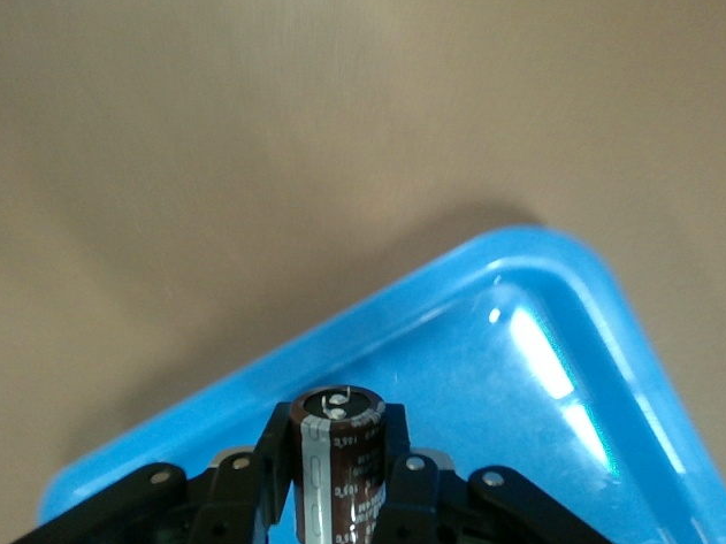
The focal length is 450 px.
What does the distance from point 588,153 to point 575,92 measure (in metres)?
0.024

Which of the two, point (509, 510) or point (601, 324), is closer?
point (509, 510)

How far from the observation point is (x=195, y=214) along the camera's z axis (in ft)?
0.650

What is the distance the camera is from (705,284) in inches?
7.09

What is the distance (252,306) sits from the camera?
0.201 meters

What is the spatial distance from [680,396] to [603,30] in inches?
6.05

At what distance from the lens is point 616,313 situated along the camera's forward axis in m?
0.154

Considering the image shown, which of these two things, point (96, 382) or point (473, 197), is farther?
point (96, 382)

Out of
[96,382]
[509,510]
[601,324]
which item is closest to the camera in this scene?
[509,510]

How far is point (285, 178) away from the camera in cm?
19.2

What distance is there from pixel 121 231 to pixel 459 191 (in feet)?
0.498

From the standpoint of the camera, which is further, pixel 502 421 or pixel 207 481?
pixel 502 421

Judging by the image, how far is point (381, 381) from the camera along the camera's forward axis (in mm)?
197

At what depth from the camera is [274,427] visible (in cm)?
14.2

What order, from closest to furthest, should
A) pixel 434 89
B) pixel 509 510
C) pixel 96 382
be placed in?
pixel 509 510
pixel 434 89
pixel 96 382

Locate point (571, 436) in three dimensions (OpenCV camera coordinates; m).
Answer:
(0.091, 0.072, 0.193)

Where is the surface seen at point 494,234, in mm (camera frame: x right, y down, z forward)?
(46, -13, 155)

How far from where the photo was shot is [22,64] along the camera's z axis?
19.6cm

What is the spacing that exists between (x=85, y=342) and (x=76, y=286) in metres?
0.027

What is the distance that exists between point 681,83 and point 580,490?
0.573 ft

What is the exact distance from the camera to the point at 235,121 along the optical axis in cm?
19.0

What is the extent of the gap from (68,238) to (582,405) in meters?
0.243

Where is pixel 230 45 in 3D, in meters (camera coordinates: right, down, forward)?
(-0.055, -0.094, 0.186)
